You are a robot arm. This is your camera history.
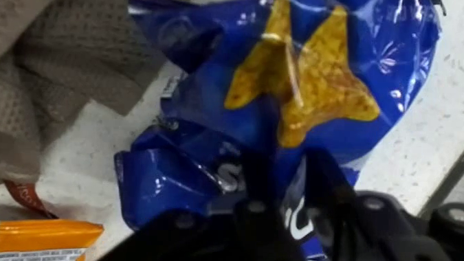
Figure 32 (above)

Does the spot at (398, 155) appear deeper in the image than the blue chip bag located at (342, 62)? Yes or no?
Yes
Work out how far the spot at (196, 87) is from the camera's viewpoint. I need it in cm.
Around 14.9 centimeters
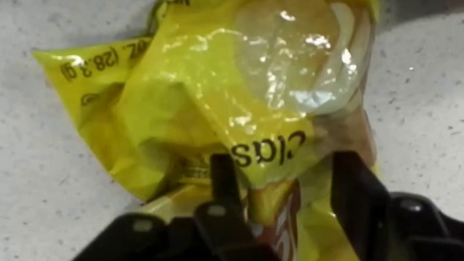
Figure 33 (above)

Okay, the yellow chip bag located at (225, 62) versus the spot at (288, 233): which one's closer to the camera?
The yellow chip bag located at (225, 62)
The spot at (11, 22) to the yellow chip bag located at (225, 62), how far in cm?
Around 7.4 centimeters
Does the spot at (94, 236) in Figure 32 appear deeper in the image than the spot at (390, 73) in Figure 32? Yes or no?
Yes
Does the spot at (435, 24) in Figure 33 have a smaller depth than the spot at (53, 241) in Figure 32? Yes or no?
Yes
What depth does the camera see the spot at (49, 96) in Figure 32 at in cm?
Around 21.4 centimeters
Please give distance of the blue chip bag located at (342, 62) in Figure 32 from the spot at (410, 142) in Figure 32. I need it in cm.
Around 13.1 centimeters
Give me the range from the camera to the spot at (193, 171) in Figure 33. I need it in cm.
Around 17.1 centimeters
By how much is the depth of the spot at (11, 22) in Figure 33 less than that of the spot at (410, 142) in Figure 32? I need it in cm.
9.4 centimeters
